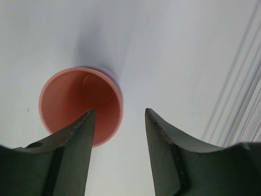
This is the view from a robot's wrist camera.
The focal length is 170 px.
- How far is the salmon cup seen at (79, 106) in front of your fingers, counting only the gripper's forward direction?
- 2.8 inches
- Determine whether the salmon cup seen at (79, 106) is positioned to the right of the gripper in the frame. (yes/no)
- No
